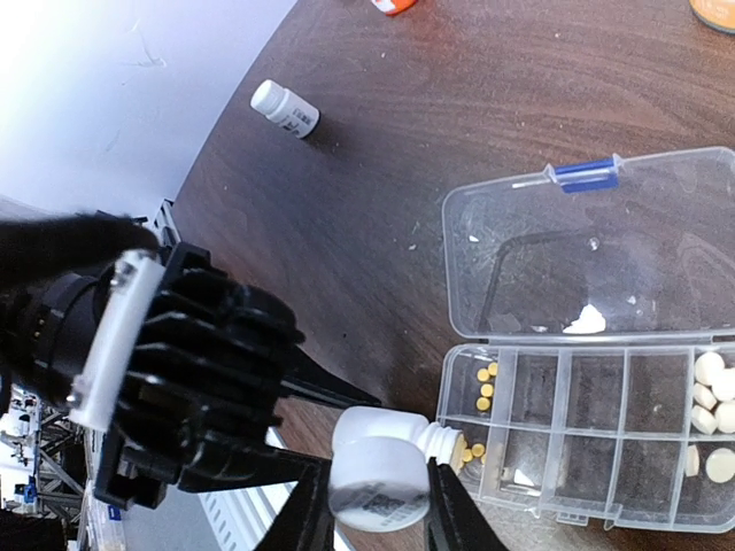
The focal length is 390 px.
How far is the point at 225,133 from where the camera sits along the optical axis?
0.51 m

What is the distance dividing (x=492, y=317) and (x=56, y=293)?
0.609 feet

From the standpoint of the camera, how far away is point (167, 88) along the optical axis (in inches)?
21.66

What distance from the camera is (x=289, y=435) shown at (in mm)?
237

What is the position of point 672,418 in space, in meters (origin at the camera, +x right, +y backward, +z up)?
(0.110, -0.107, -0.054)

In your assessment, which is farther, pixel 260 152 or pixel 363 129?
pixel 260 152

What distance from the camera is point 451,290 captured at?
0.19 m

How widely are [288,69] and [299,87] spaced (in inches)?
2.74

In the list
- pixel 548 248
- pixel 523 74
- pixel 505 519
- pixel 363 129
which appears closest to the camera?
pixel 505 519

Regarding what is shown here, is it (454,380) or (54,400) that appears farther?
(454,380)

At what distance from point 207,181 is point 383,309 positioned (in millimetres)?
391

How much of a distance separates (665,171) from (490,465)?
15.0 cm

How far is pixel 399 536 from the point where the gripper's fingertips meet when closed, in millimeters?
108

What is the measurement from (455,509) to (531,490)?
0.09m

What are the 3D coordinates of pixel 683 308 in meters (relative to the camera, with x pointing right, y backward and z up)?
(0.120, -0.116, -0.014)

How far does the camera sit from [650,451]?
0.355 feet

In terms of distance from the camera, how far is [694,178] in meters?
0.12

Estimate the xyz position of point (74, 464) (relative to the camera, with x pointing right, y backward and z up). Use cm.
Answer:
(-290.8, -268.5, -186.6)

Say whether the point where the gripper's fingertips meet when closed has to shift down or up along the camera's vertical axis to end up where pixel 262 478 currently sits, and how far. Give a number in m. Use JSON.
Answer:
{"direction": "down", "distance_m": 0.019}

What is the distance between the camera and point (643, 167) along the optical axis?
0.461 ft

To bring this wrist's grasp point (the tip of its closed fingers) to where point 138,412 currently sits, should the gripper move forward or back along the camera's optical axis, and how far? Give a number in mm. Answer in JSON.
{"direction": "back", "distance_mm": 37}

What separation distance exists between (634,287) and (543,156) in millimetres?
81

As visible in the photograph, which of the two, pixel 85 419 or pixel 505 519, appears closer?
pixel 85 419

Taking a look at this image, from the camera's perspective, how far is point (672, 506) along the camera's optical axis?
9.5cm

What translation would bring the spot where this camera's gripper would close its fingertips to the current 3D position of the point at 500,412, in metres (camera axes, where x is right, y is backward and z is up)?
(0.053, -0.063, -0.006)

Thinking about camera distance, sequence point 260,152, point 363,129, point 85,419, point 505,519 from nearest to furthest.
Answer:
point 85,419, point 505,519, point 363,129, point 260,152

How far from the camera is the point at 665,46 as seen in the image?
0.460 ft
